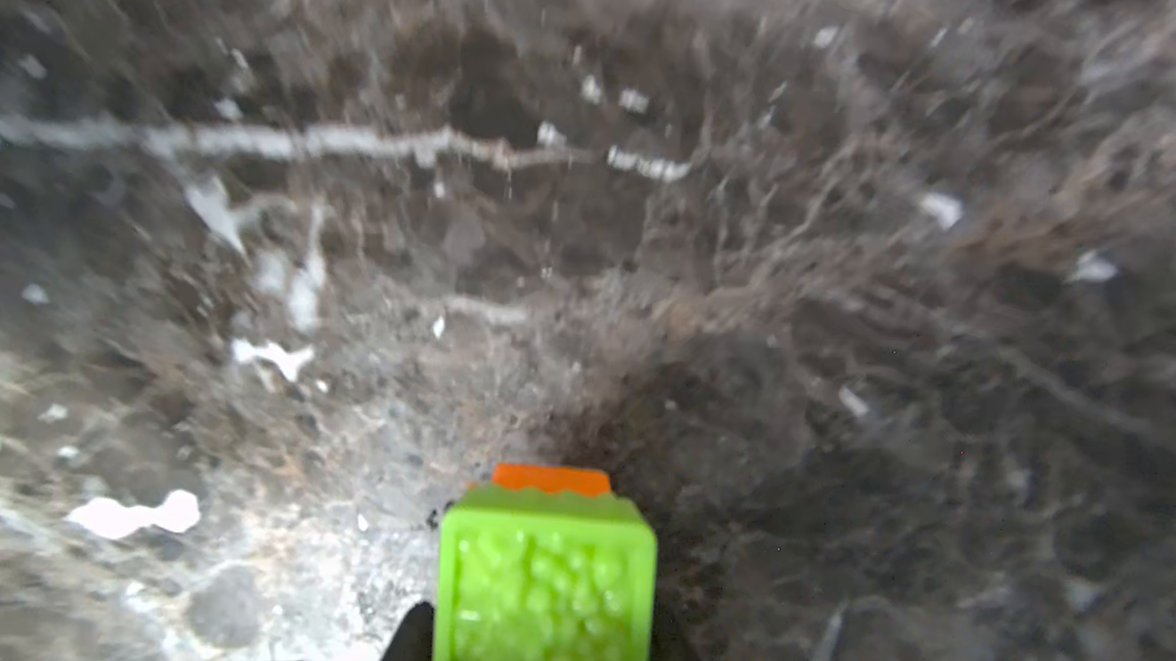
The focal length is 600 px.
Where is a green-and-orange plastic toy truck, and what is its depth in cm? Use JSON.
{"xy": [547, 563], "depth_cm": 7.0}
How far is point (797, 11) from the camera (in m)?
0.128
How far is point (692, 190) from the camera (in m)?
0.127
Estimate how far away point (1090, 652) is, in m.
0.110
